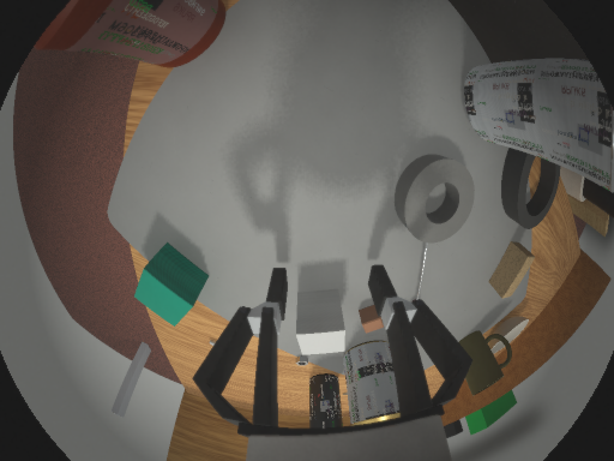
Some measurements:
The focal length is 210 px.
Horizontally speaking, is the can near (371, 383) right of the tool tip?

Yes.

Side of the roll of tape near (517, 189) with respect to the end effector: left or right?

Right.

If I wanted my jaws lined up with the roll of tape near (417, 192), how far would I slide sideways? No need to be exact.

6 cm to the right.

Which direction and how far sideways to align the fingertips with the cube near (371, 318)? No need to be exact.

5 cm to the right.

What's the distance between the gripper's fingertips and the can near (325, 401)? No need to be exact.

25 cm.

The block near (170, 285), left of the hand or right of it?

Left.

